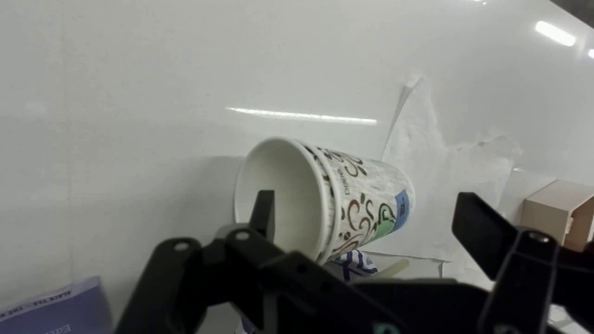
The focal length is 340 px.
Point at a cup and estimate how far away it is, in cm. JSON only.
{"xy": [355, 199], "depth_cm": 20.7}
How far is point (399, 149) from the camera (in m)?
0.338
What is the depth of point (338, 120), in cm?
28.7
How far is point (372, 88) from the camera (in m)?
0.300
